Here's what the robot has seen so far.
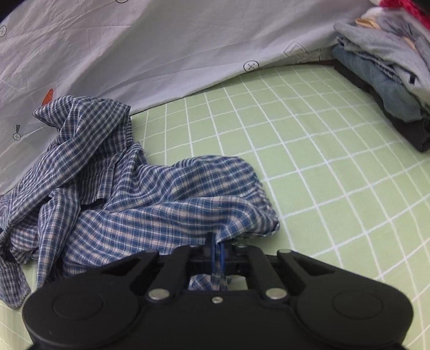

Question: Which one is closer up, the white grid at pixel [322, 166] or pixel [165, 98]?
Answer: the white grid at pixel [322, 166]

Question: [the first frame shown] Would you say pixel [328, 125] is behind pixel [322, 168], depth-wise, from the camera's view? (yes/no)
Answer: yes

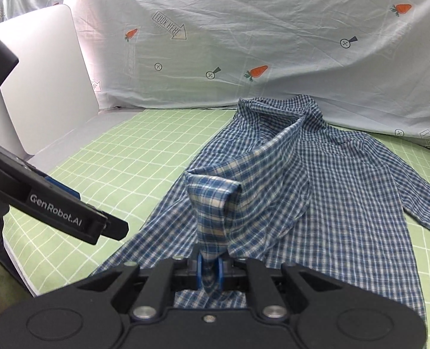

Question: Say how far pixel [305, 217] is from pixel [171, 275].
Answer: 260 millimetres

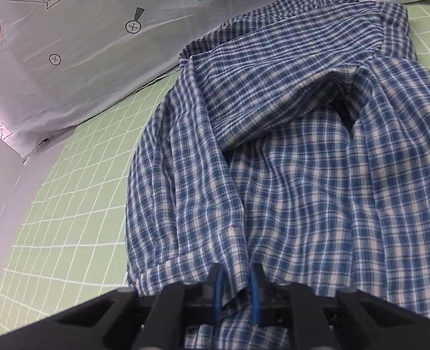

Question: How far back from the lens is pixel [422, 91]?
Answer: 153 millimetres

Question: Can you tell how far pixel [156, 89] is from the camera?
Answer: 487 millimetres

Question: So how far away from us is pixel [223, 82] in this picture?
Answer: 275 millimetres

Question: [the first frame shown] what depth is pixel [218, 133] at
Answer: 252 millimetres

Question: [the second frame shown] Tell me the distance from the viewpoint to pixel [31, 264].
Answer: 241 millimetres

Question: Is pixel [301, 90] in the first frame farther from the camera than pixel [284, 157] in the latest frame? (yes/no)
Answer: yes

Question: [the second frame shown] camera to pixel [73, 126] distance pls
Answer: 744 millimetres

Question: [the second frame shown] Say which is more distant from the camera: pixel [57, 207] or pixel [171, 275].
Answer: pixel [57, 207]

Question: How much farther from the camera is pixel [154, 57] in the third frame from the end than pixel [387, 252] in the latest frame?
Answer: 174 millimetres

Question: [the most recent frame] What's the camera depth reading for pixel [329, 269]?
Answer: 150 millimetres

